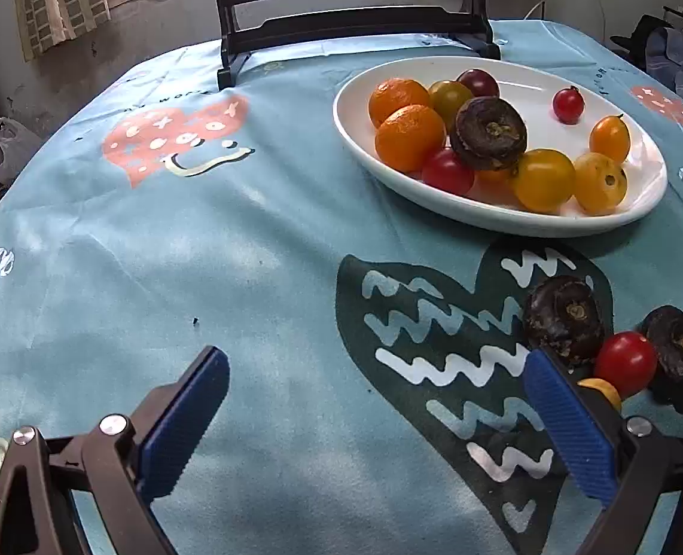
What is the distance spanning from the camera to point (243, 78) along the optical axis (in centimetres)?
38.9

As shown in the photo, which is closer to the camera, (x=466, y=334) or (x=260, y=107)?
(x=466, y=334)

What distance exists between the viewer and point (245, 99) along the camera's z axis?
0.324 m

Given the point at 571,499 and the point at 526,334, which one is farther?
the point at 526,334

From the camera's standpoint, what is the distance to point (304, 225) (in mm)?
205

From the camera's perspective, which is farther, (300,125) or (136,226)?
(300,125)

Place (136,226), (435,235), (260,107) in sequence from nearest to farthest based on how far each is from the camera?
(435,235)
(136,226)
(260,107)

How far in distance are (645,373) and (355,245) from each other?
0.156 m

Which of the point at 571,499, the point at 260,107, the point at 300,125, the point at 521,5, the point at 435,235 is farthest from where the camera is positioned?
the point at 521,5

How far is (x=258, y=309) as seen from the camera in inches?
6.99

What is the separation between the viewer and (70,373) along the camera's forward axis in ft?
0.514

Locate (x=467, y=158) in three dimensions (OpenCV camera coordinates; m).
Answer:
(0.064, -0.060, 0.173)

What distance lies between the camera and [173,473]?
0.245ft

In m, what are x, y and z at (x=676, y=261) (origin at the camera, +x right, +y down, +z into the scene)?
(0.212, -0.004, 0.161)

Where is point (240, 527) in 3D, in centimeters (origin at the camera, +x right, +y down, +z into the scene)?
(-4.0, 9.6, 11.3)

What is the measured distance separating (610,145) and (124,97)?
1.834 ft

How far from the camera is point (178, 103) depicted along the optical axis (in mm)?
347

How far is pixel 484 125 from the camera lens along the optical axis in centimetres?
16.6

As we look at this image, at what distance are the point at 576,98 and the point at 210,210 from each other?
0.313m

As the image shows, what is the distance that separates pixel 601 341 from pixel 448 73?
285 mm

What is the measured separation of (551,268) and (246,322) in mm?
156

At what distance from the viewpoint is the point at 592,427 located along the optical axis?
66 millimetres

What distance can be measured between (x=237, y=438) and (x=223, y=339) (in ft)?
0.162
